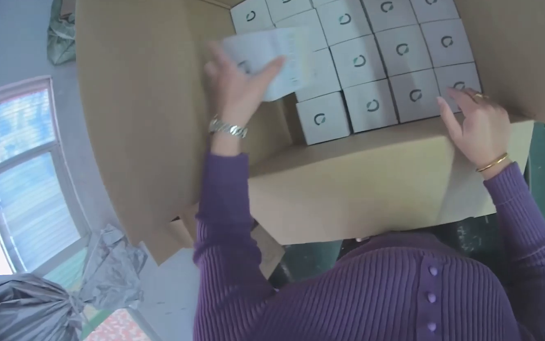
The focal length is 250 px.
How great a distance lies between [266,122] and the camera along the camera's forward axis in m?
0.682

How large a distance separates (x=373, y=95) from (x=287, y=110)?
0.995 feet

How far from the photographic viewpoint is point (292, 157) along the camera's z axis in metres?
0.642

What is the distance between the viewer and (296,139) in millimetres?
777

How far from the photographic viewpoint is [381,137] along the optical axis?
50.7cm

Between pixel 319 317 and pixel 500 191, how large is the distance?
0.935ft

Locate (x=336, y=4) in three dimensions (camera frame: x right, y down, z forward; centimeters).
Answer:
(13.3, -40.4, 50.0)

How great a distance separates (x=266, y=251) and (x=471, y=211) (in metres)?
1.287

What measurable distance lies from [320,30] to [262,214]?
455 mm

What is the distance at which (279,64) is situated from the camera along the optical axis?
1.159 ft

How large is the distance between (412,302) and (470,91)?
30.0 centimetres

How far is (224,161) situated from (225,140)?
0.032 metres

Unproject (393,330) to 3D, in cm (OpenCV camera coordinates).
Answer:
(9.9, 13.8, 16.6)

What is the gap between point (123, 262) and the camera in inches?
38.40

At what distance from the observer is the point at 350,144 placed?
55.3 cm

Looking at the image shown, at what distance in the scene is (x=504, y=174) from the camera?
0.226 m

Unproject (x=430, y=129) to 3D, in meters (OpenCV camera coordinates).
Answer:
(0.325, -0.093, 0.448)

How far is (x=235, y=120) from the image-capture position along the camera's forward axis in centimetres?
34.7
